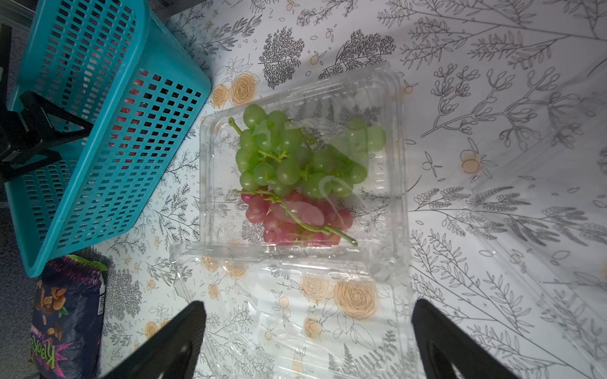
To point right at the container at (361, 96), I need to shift five centimetres right and seven centimetres up.
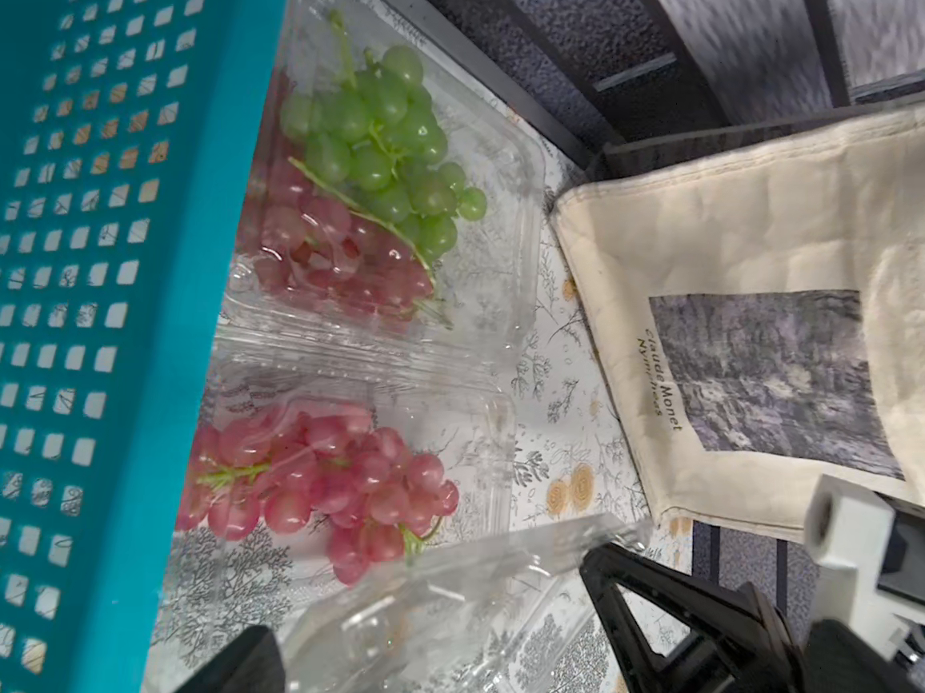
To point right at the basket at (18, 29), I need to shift eighteen centimetres left and nine centimetres up.
